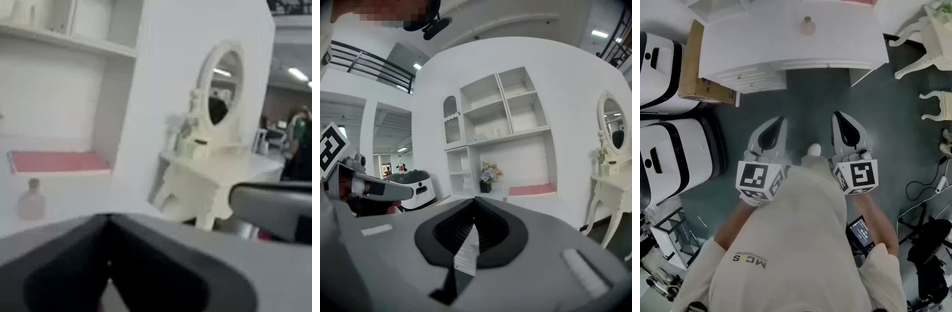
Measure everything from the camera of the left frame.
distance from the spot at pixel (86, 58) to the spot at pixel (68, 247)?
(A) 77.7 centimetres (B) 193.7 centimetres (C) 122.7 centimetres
(C)
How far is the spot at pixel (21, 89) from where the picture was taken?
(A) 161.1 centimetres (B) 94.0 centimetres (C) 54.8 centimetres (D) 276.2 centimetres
(B)
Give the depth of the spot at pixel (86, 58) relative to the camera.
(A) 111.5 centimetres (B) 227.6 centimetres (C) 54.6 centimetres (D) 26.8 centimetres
(A)
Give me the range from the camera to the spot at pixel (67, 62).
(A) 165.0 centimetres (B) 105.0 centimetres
(B)
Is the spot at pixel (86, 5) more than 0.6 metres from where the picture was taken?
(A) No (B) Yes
(B)
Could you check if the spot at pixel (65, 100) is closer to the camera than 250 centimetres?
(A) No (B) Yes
(B)
